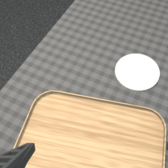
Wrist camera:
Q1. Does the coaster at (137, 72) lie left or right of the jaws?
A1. right

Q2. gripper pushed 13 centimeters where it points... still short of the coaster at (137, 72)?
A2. Yes.

